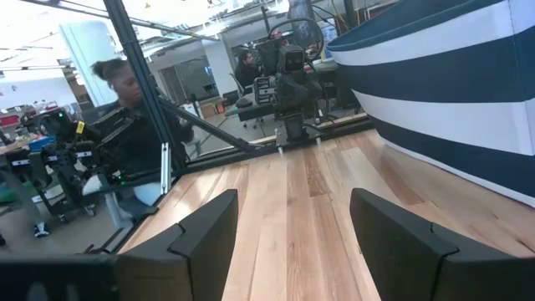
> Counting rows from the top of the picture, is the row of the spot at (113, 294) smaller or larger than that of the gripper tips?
Larger.
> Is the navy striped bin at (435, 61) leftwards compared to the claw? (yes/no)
No.
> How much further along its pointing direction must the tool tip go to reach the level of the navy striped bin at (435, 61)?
222 mm.
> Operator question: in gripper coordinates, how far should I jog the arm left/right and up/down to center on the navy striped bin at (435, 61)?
176 mm right and 45 mm up.
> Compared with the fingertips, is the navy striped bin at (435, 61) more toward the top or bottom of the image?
Top.
